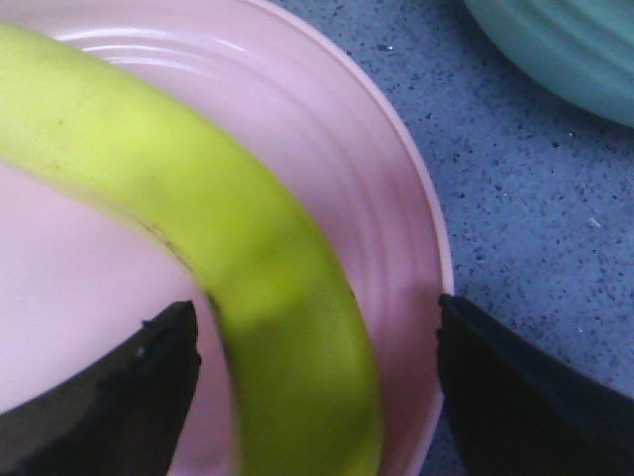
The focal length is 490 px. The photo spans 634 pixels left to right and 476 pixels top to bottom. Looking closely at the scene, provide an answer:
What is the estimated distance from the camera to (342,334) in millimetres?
117

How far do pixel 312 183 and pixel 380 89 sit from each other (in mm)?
50

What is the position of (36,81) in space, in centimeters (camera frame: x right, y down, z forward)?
(-6.8, -3.3, 12.0)

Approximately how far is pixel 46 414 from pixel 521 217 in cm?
15.6

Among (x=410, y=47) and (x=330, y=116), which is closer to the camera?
(x=330, y=116)

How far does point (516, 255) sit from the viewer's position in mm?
170

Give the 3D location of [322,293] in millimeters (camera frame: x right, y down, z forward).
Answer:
(1, 18, 119)

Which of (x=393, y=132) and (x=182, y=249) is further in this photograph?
(x=393, y=132)

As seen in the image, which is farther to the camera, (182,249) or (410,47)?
(410,47)

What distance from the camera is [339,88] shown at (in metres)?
0.164

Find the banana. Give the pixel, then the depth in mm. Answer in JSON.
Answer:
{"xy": [249, 249], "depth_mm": 118}

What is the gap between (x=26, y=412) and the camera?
0.219 ft

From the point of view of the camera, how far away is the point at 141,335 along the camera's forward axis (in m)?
0.093

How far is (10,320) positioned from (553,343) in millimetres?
169

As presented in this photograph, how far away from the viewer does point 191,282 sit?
155 mm

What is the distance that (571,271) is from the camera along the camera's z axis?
0.170 meters

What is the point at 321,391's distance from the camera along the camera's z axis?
0.114m

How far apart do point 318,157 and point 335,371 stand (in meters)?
0.076
